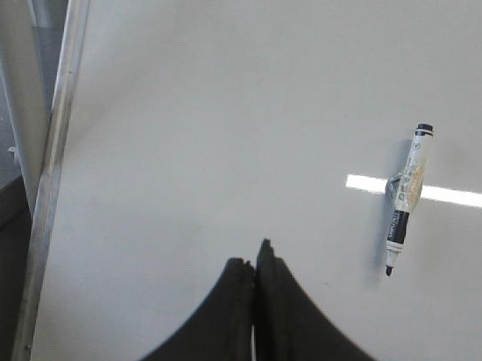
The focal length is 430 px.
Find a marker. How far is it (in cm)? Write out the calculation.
Pixel: (407, 193)
Edges: (385, 264), (429, 126)
Span in pixels = √((429 − 385)² + (264 − 126)²) = 145 px
Real span ≈ 12.6 cm
Depth = focal length × real span ÷ span in pixels = 430 × 12.6 ÷ 145 = 37.4 cm
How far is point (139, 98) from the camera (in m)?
0.423
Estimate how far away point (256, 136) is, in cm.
41.1
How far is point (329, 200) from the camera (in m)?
0.402
